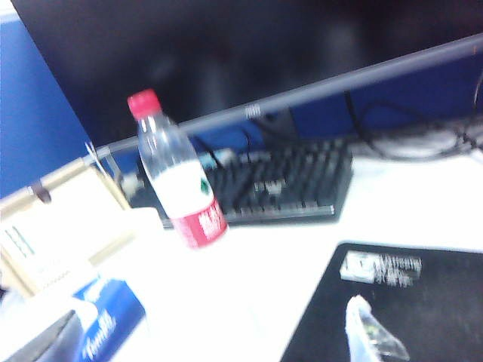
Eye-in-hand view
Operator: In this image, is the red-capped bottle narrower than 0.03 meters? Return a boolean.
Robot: False
